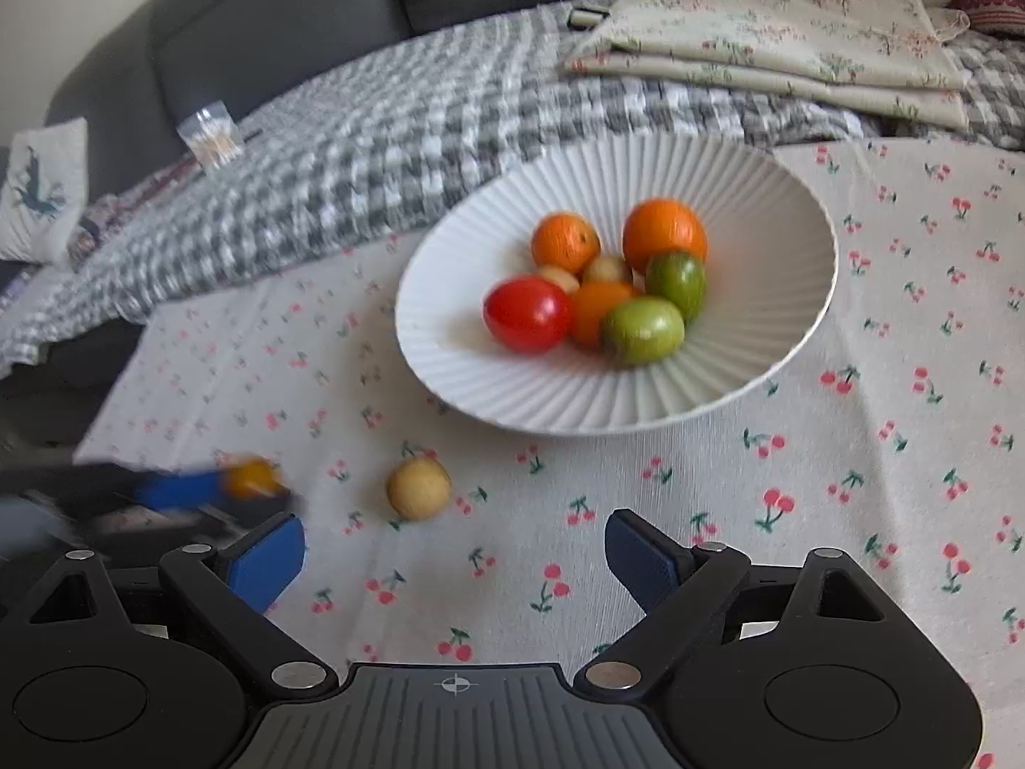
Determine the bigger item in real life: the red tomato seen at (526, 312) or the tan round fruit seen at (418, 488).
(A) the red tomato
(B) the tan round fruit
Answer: (A)
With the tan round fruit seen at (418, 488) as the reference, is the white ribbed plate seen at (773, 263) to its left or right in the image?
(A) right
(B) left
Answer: (A)
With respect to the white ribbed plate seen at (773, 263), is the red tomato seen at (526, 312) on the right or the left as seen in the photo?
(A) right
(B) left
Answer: (B)
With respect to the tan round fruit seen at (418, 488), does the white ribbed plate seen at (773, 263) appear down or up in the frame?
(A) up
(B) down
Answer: (A)
